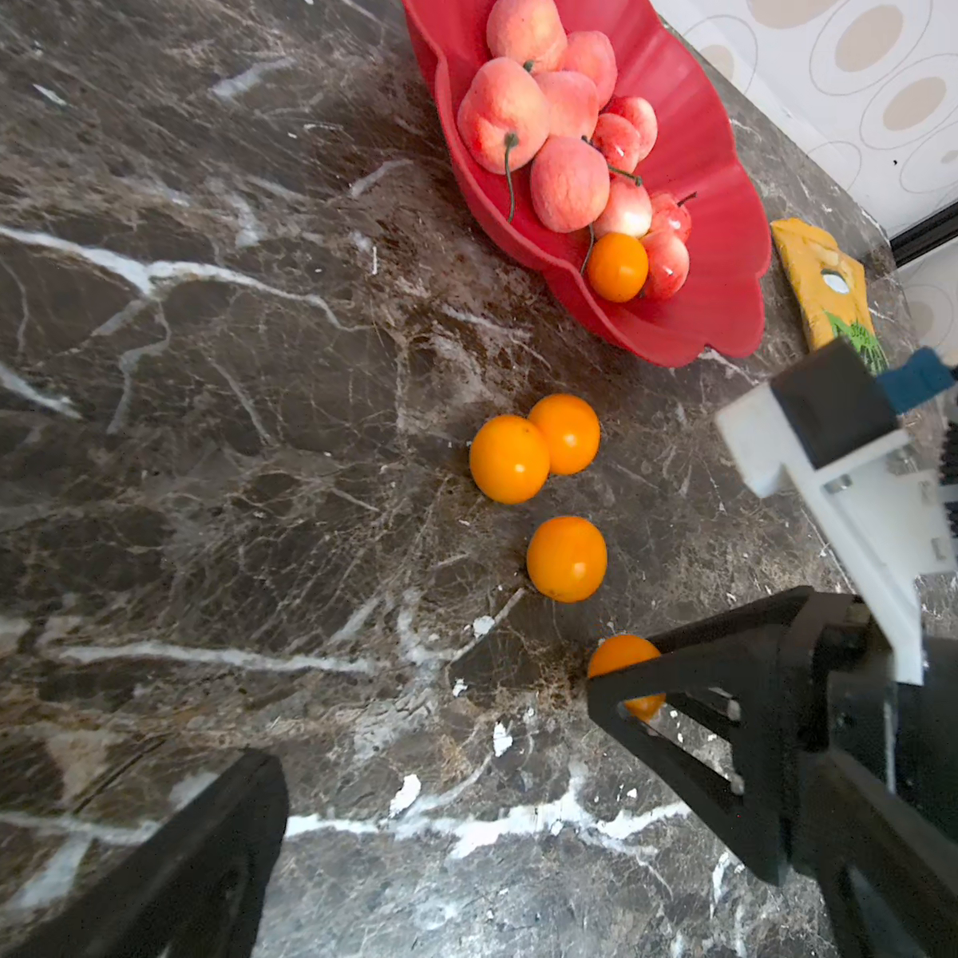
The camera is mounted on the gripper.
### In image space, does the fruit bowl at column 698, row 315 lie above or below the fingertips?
above

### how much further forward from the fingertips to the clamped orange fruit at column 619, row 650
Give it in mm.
100

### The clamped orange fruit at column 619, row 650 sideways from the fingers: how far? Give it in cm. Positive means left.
-3.0

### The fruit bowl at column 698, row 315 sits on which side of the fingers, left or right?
right

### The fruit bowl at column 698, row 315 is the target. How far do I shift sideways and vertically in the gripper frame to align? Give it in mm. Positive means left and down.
(-91, -25)

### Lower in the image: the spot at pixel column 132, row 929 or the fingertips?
the spot at pixel column 132, row 929

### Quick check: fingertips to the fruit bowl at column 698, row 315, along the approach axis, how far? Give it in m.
0.261

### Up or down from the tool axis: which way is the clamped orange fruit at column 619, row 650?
down

